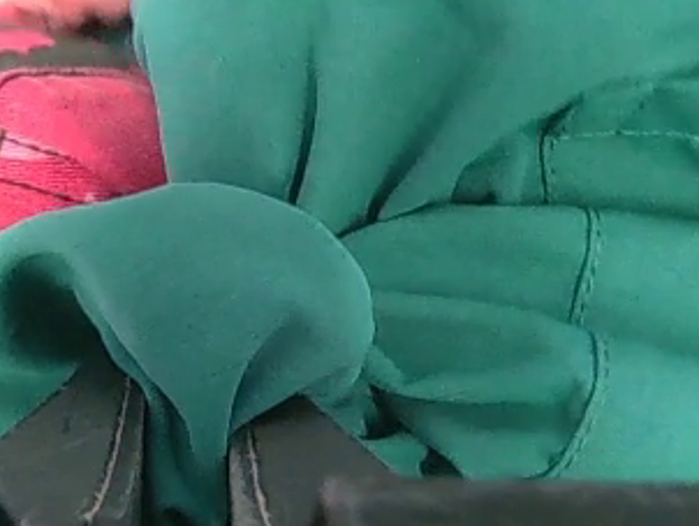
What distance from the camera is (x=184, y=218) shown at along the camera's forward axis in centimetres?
10.6

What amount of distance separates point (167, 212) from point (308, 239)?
0.018 m

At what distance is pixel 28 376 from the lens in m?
0.110

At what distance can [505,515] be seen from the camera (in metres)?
0.035

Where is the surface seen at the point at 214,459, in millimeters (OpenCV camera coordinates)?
(-14, 20, 94)

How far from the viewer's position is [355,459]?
0.088 metres

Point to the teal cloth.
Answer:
(505, 137)

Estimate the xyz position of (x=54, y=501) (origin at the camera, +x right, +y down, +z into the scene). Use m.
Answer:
(-0.024, 0.019, 0.071)

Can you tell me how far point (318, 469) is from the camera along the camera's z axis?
0.085 metres

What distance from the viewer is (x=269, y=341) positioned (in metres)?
0.103

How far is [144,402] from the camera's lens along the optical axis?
0.102 m

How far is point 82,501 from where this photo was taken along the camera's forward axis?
2.81 inches
